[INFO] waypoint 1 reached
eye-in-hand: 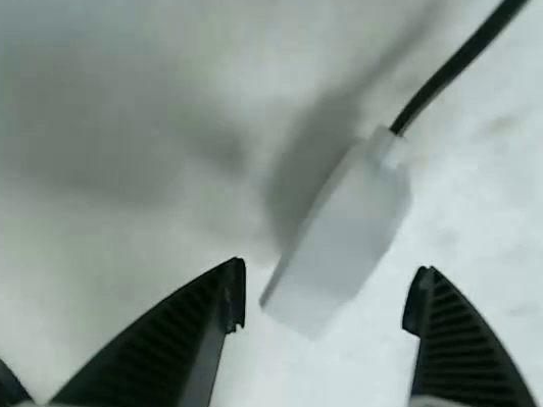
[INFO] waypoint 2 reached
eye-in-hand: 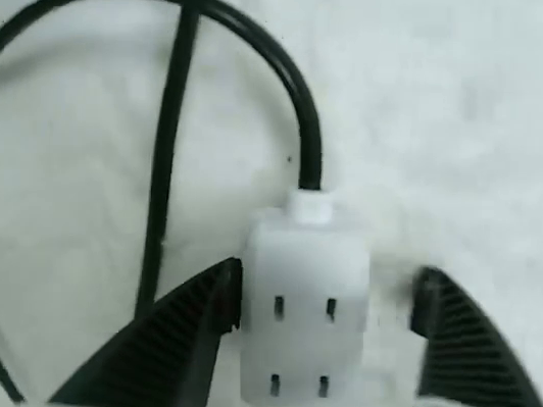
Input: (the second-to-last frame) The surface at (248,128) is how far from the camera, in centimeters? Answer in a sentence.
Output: The surface at (248,128) has a depth from the camera of 13.1 cm.
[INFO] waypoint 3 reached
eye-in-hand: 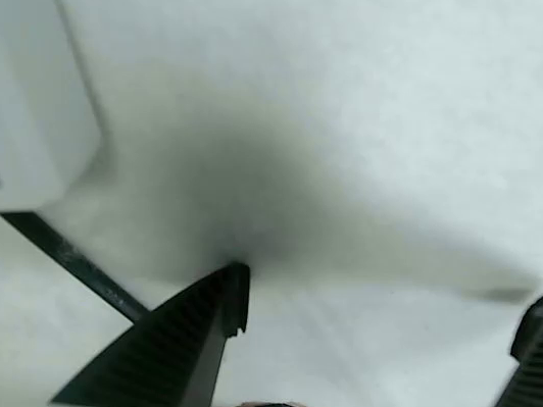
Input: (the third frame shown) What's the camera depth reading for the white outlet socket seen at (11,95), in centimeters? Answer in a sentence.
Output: From where the picture was taken, the white outlet socket seen at (11,95) is about 8.4 cm away.
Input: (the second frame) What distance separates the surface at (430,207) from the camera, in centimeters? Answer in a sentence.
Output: The z-distance from the camera to the surface at (430,207) is 11.5 cm.
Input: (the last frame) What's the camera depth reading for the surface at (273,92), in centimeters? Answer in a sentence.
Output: From the lens, the surface at (273,92) is about 9.4 cm away.
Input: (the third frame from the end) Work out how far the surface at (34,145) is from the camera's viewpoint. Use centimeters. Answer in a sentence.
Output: The z-distance from the camera to the surface at (34,145) is 13.7 cm.
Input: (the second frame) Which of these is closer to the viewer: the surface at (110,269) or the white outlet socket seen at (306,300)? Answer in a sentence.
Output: Of the surface at (110,269) and the white outlet socket seen at (306,300), the lower depth value goes to the white outlet socket seen at (306,300).
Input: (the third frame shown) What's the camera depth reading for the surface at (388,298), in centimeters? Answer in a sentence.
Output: The surface at (388,298) appears at a camera distance of 13.0 cm.
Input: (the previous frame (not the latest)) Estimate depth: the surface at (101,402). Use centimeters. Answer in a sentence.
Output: The distance between the lens and the surface at (101,402) is 7.9 cm.
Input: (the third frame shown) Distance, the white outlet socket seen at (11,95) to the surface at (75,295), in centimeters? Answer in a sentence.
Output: Going straight from the white outlet socket seen at (11,95) to the surface at (75,295) covers 6.5 cm.
